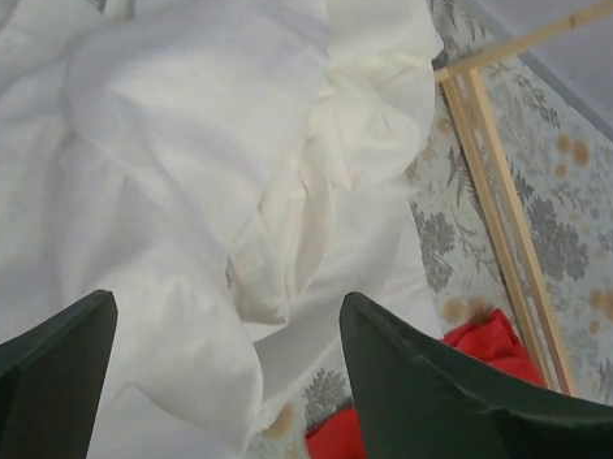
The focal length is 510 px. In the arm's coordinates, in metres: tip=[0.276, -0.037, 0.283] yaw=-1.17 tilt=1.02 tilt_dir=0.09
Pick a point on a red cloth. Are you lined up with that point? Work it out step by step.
Red cloth: at (335, 444)
Where the gripper would land if it went straight down: (75, 287)
Error right in the picture ≈ 0.242 m
Error up in the picture ≈ -0.152 m
Picture right, in the arm's axes = (cos(yaw), sin(yaw)) = (cos(-1.17), sin(-1.17)) = (0.390, -0.921)
Picture up, in the arm's axes = (-sin(yaw), cos(yaw)) = (0.921, 0.390)
Move = error right × picture right + error up × picture up = 0.242 × (0.390, -0.921) + (-0.152) × (0.921, 0.390) = (-0.046, -0.282) m
New position = tip + move = (0.276, -0.037) + (-0.046, -0.282) = (0.230, -0.319) m
Distance to move = √((-0.046)² + (-0.282)²) = 0.286 m
Lined up (within 0.02 m)? 0.286 ≥ 0.02, so no
